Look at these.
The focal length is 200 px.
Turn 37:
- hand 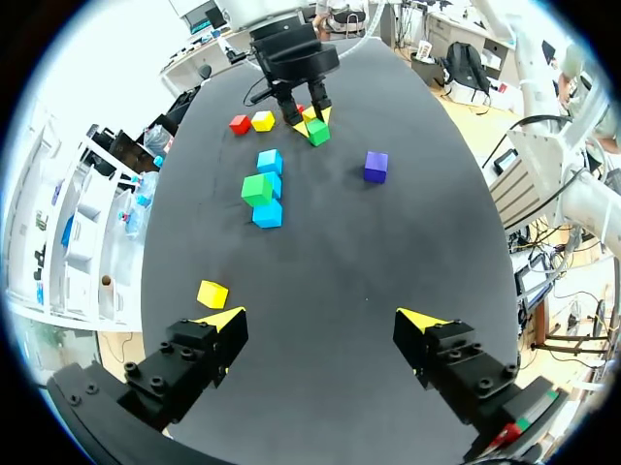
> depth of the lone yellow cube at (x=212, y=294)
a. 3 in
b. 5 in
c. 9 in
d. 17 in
c
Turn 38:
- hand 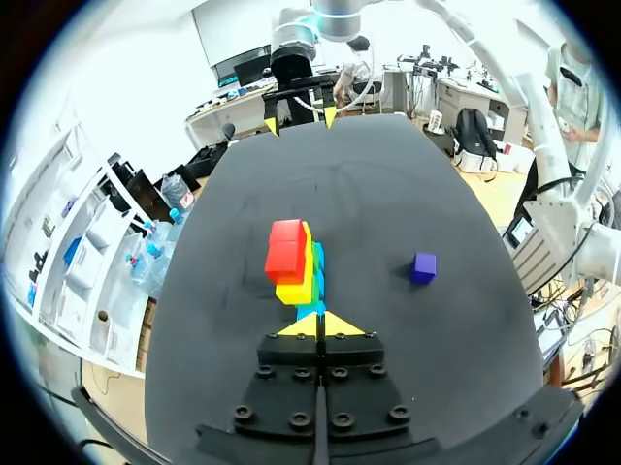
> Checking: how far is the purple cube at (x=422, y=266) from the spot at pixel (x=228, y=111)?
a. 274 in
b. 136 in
b
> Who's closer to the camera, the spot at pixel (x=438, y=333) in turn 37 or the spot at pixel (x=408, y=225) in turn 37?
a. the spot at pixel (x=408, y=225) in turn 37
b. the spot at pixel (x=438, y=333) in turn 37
b
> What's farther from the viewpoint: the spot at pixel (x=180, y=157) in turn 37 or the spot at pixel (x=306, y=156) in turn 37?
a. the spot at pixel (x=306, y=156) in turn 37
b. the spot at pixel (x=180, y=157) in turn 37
b
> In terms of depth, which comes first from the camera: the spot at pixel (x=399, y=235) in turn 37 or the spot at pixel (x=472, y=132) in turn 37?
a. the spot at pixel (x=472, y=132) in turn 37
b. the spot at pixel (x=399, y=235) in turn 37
b
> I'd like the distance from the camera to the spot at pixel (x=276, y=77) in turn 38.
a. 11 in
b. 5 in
a
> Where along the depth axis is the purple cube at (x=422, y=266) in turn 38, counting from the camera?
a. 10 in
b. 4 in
a
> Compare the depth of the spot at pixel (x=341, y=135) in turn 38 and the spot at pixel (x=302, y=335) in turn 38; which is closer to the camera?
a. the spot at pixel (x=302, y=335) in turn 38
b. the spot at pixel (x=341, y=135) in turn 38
a
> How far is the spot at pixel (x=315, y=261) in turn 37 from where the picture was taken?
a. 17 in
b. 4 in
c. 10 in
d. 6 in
c
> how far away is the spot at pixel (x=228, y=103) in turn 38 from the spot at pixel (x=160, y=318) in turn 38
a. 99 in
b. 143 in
a
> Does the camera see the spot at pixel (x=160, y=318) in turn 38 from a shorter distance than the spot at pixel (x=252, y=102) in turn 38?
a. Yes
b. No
a
